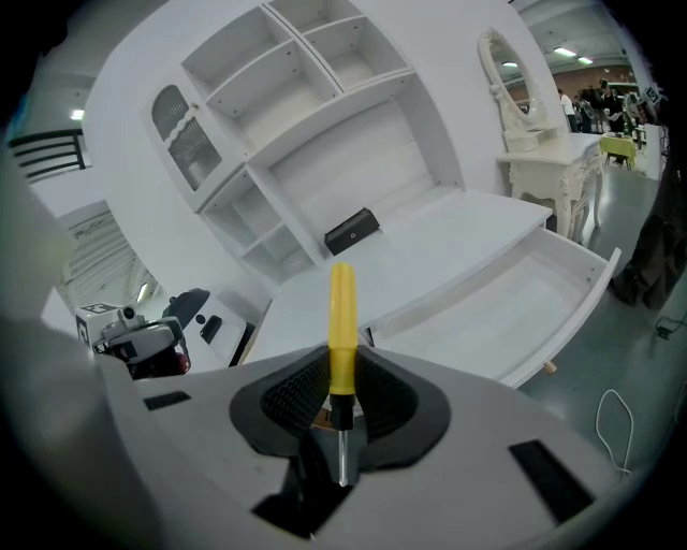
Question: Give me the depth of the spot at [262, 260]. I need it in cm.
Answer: I'd estimate 72.9 centimetres.

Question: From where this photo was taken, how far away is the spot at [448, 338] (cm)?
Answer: About 31.7 centimetres from the camera.

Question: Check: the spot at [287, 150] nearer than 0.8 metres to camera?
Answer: yes

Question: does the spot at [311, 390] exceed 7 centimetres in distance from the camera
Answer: yes

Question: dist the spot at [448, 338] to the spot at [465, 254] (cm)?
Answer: Somewhere around 19.7 centimetres.

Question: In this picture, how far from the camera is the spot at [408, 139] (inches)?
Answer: That's 24.0 inches.

